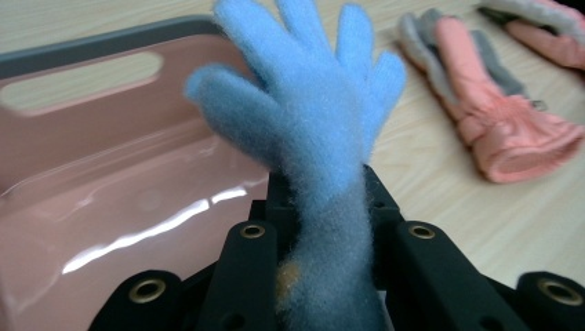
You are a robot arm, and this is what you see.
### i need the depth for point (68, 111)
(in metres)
0.172 m

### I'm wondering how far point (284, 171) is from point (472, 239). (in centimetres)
22.2 cm

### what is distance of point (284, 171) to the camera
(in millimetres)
95 mm

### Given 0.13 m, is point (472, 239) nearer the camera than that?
no

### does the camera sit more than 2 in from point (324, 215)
yes

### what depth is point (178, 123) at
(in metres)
0.229 m

